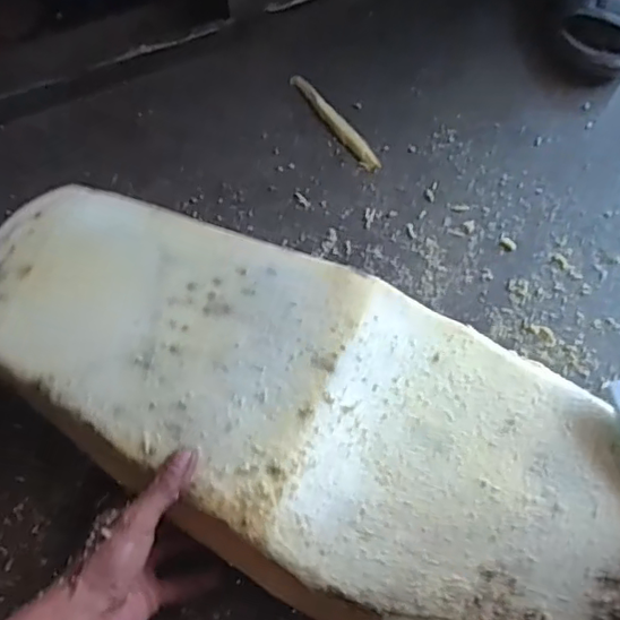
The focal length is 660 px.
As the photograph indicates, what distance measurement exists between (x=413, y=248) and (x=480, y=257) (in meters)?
0.071

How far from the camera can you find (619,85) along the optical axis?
82.3 centimetres

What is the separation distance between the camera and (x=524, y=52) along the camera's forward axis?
840 mm

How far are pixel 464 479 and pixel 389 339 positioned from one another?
12.3cm

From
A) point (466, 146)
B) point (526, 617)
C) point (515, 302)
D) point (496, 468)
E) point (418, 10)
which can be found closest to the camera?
point (526, 617)

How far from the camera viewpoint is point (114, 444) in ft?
1.554

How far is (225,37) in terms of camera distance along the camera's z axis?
80.8cm

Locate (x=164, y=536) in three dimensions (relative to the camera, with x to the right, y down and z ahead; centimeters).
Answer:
(-11.6, 18.0, 51.1)

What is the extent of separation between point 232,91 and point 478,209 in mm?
316

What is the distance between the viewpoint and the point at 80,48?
0.808 metres

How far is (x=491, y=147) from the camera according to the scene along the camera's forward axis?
78.3 cm

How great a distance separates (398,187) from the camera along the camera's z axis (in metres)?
0.757

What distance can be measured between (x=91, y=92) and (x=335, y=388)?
1.682 feet

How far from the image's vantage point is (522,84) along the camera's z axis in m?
0.824

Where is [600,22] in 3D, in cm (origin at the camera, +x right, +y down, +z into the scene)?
(33.7, -33.2, 80.9)

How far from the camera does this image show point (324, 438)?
0.490 meters

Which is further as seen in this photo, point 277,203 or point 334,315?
point 277,203

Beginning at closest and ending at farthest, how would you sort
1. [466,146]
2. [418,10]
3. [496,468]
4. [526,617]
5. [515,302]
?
[526,617] < [496,468] < [515,302] < [466,146] < [418,10]

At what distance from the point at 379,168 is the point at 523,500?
0.418 meters

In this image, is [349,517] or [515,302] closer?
[349,517]

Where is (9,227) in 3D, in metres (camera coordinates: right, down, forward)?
(-0.241, -0.065, 0.534)

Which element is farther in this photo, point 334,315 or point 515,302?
point 515,302

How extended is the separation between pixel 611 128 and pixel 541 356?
30.9cm
